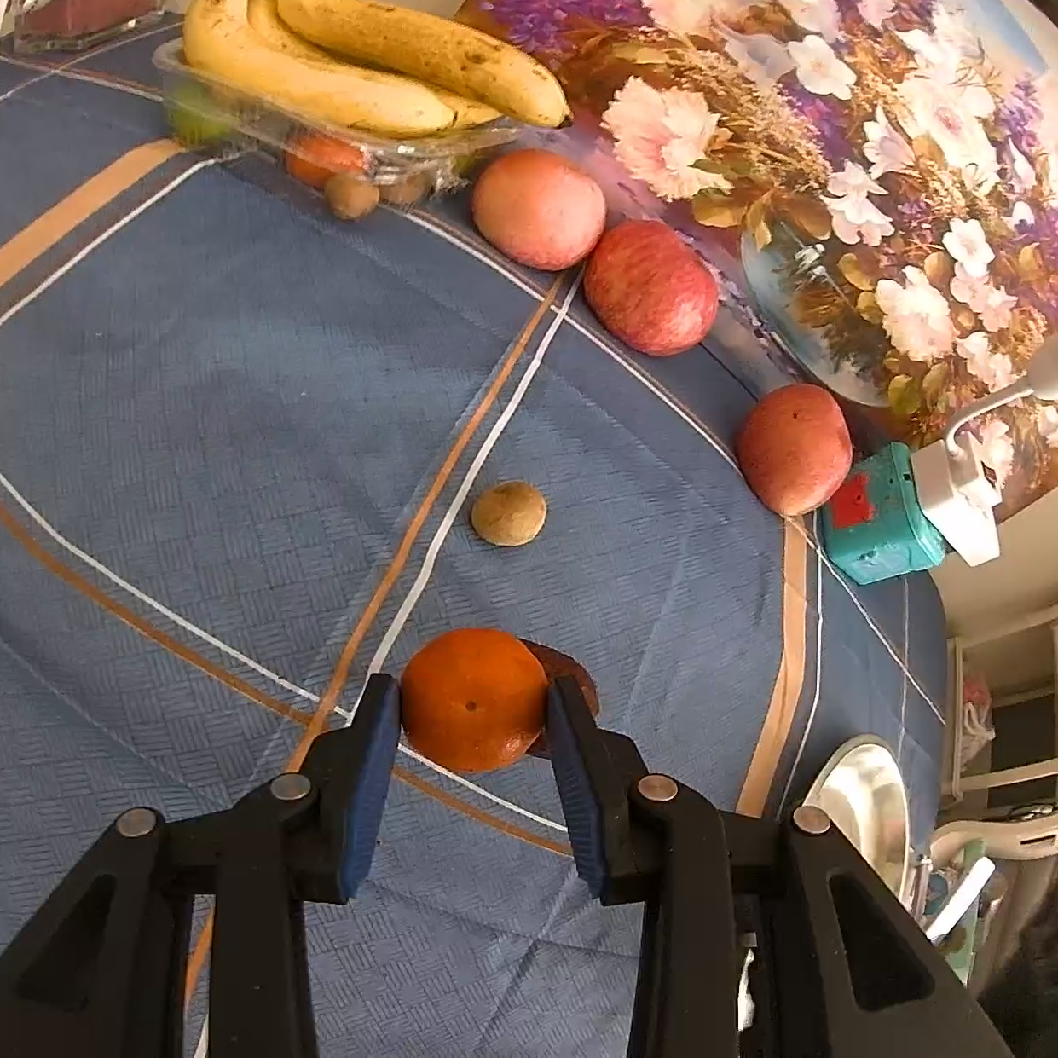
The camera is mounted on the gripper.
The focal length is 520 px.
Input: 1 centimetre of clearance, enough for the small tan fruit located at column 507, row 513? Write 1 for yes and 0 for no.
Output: 0
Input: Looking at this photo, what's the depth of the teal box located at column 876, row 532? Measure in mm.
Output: 278 millimetres
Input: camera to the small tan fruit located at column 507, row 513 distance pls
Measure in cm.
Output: 18.3 centimetres
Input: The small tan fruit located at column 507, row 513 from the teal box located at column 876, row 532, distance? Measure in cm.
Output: 28.2 centimetres
